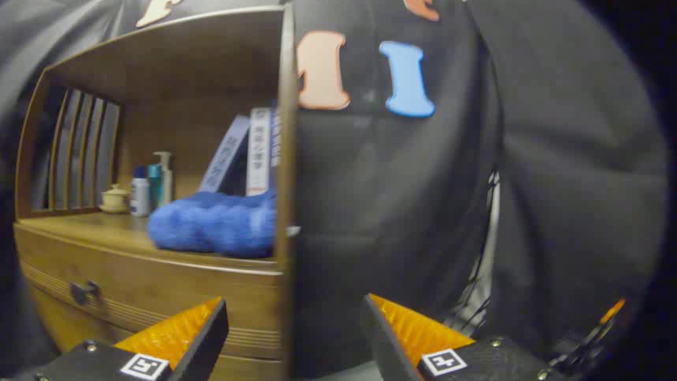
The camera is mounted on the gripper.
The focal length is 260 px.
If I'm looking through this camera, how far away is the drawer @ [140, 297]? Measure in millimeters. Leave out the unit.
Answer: 225
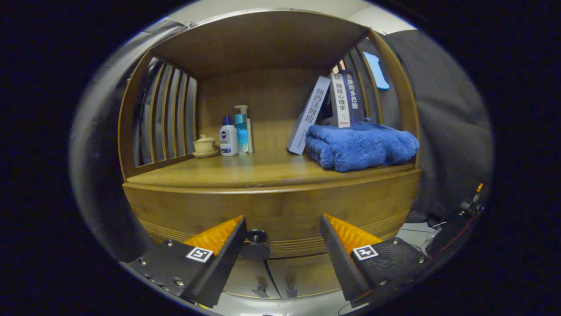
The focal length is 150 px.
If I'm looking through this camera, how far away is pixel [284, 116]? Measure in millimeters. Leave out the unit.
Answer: 502
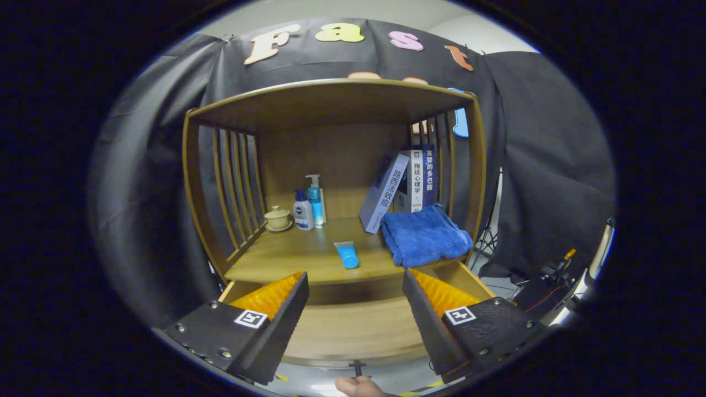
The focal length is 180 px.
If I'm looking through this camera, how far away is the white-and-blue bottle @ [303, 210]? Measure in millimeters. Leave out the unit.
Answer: 519
